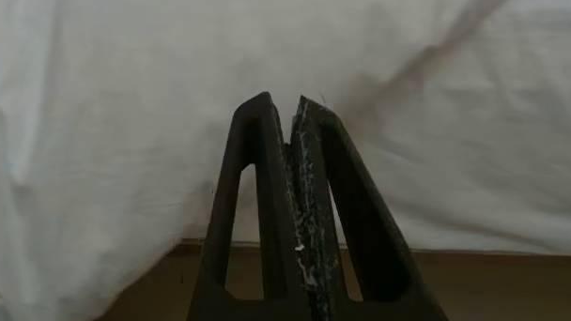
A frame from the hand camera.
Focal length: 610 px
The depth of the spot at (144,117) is 424mm.
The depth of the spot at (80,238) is 454mm.
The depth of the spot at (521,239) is 550mm.
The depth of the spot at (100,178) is 437mm.
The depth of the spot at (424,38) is 430mm.
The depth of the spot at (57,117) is 425mm.
